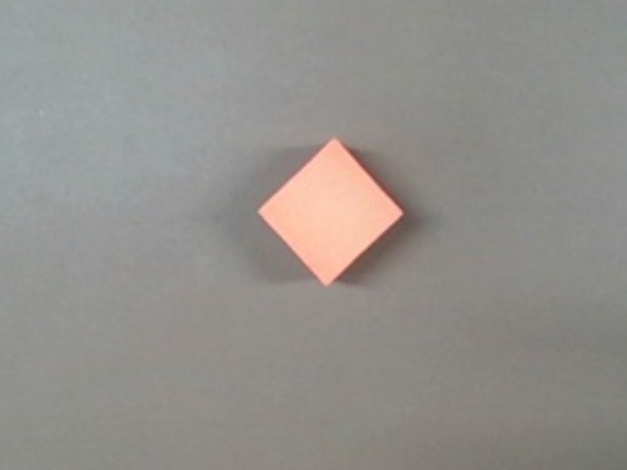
Please report the distance between the lens and point <37, 91>. I need it in cm. Tell me briefly. Depth: 61.9 cm.
Please report the distance between the lens and point <532, 152>. I need it in cm. Tell me briefly. Depth: 61.2 cm.
Please report the distance between the lens and point <199, 113>. I need it in cm. Tell me briefly. Depth: 61.7 cm.
Please report the distance between the lens and point <253, 30>. I need it in cm. Tell me briefly. Depth: 61.4 cm.
Please report the distance between the lens and point <86, 194>. I need it in cm. Tell me briefly. Depth: 62.1 cm.
Please report the distance between the lens and point <312, 223>. I need it in cm. Tell me briefly. Depth: 55.8 cm.
